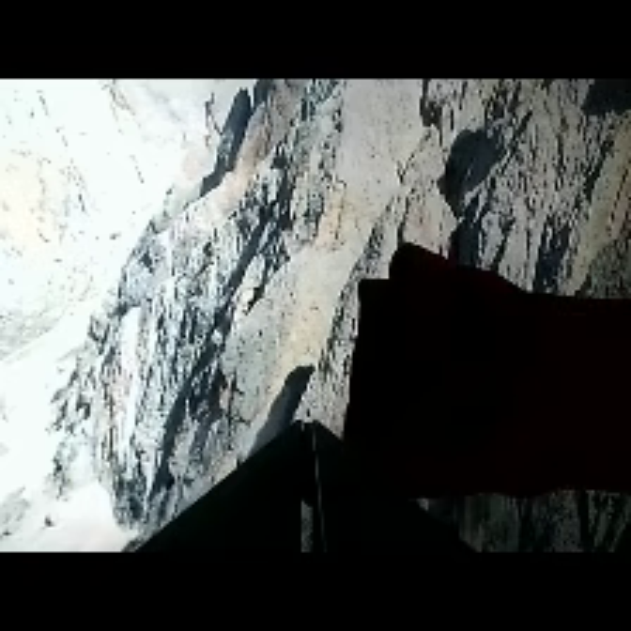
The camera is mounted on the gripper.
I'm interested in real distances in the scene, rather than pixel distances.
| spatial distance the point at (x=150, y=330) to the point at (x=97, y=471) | 0.11 m |
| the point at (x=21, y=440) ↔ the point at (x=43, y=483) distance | 0.03 m |
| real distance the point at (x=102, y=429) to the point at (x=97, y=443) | 0.01 m |
